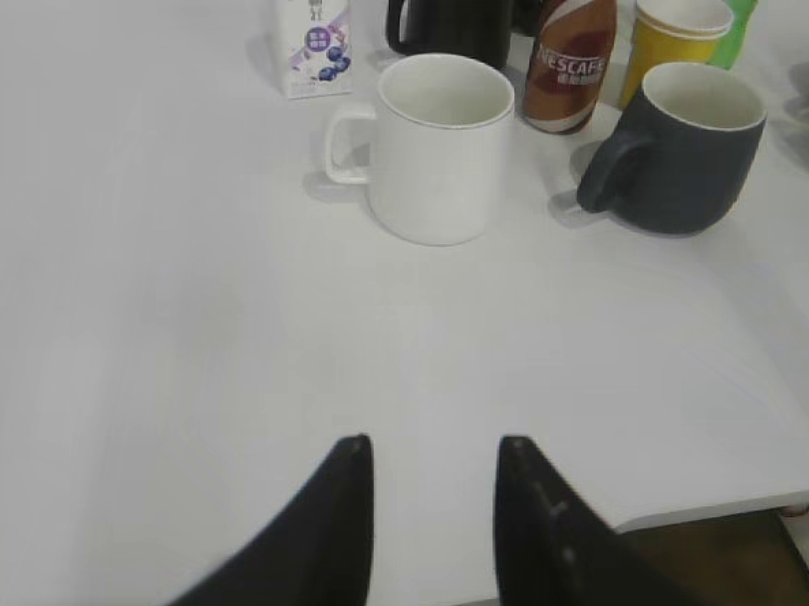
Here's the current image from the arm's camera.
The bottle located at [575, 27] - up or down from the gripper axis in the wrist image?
Up.
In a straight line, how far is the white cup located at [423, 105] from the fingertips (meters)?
0.342 metres.
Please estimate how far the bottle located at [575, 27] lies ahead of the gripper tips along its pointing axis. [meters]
0.397 metres.
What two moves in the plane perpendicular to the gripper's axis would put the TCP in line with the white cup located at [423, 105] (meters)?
Left 0.002 metres, then up 0.037 metres.
